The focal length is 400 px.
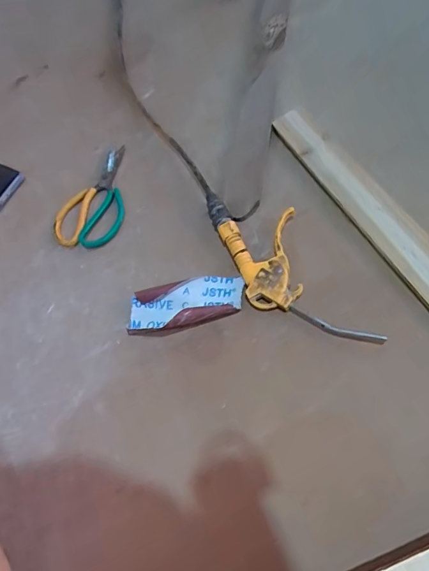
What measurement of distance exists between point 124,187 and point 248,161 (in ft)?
0.645

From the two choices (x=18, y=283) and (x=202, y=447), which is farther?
(x=18, y=283)

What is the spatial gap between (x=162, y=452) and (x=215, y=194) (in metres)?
0.321

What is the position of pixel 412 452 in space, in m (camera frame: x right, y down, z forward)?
(0.172, 0.146, 0.346)

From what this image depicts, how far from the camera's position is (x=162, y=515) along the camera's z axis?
391mm

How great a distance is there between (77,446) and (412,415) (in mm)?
348

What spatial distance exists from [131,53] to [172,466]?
0.758m

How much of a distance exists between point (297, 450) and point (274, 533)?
7.3cm

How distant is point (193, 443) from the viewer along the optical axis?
1.351 ft

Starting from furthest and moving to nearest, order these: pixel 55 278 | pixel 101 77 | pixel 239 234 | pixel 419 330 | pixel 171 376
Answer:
pixel 101 77, pixel 55 278, pixel 239 234, pixel 171 376, pixel 419 330

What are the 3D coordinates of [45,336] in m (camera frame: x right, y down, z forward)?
(-0.222, 0.066, 0.519)

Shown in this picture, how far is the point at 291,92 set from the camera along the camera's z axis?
57.7 cm

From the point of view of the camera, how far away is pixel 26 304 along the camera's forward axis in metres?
0.557

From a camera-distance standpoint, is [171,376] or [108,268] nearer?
[171,376]

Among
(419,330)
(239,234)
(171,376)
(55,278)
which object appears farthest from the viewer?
(55,278)

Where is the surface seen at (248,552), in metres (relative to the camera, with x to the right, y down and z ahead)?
(0.030, 0.238, 0.352)

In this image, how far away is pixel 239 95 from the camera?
0.607 metres

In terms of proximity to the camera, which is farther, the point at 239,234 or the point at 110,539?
the point at 239,234

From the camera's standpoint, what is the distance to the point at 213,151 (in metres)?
0.575

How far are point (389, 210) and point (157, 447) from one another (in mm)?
356

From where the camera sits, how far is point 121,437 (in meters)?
0.434

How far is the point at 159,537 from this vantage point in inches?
15.10

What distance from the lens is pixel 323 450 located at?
0.370 meters
